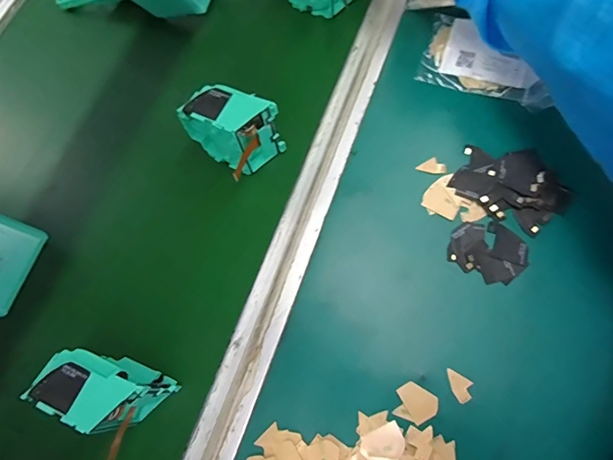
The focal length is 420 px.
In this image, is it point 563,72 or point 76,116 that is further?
point 76,116

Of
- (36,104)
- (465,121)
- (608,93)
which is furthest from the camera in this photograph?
(36,104)

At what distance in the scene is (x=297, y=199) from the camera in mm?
388

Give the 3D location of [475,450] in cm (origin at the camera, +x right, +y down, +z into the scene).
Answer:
(12.5, 16.3, 30.6)

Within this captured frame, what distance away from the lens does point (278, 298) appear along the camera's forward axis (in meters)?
0.357

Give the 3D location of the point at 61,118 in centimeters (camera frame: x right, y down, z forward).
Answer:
(-26.4, -12.0, 46.4)

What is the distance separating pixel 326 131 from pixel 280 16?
18.6 cm

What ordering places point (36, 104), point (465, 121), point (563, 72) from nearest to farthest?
point (563, 72)
point (465, 121)
point (36, 104)

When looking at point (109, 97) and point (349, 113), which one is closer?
point (349, 113)

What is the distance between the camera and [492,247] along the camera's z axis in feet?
1.167

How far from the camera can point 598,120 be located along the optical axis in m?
0.276

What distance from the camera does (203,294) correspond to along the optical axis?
1.435 feet

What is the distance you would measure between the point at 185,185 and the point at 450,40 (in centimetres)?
31.1

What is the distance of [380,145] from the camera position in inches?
15.76

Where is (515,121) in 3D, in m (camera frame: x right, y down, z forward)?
(0.197, -0.102, 0.392)

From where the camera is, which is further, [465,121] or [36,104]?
[36,104]

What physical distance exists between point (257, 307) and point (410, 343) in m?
0.130

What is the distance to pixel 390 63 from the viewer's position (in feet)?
1.410

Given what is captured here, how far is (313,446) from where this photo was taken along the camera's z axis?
0.310 metres

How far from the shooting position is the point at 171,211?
1.462ft

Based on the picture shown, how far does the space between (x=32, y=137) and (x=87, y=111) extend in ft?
0.198

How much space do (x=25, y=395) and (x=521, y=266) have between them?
15.00 inches

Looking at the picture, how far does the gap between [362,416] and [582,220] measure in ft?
0.818
